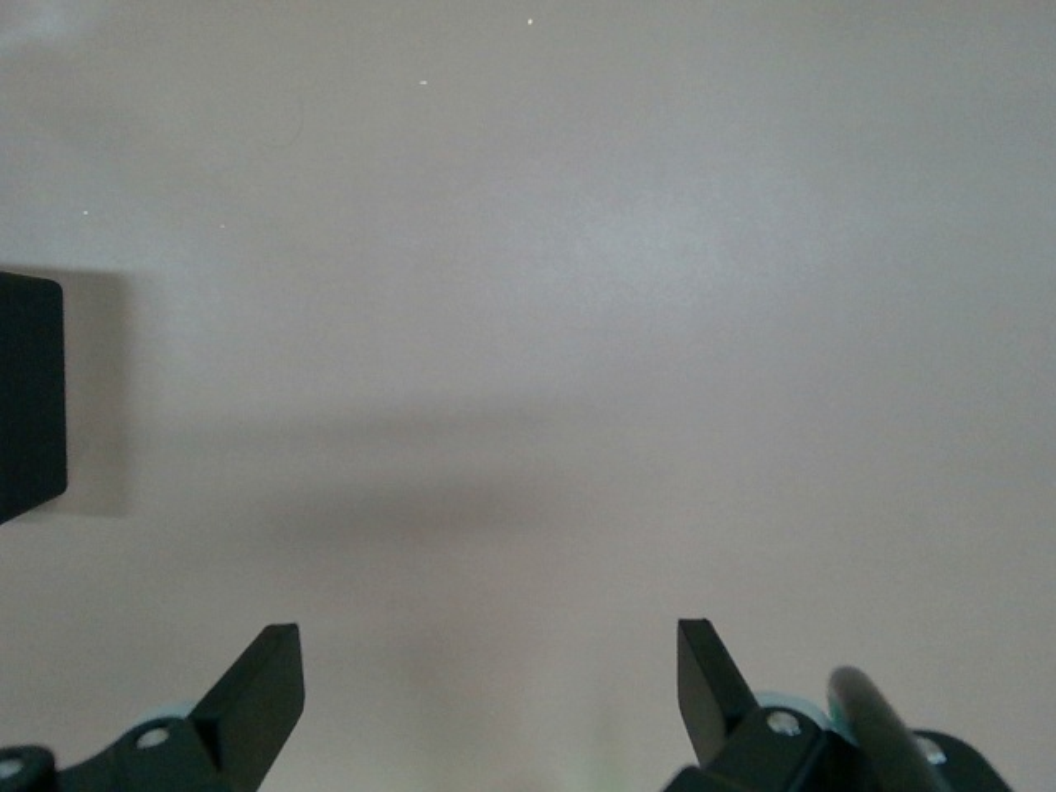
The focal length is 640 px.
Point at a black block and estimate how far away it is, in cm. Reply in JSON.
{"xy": [30, 301], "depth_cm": 59.8}
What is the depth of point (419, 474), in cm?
65.3
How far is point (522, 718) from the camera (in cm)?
68.4
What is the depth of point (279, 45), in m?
0.603
